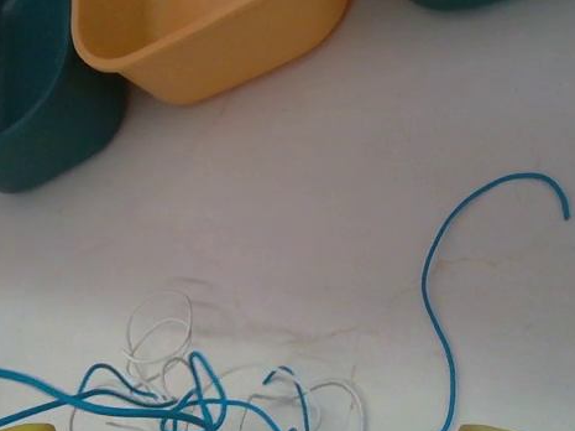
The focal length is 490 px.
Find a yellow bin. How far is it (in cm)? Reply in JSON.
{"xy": [187, 40], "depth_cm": 23.9}
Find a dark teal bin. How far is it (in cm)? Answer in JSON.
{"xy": [11, 109], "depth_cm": 41.0}
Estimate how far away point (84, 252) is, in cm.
33.2
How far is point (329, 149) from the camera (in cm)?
25.7
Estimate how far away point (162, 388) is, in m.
0.276
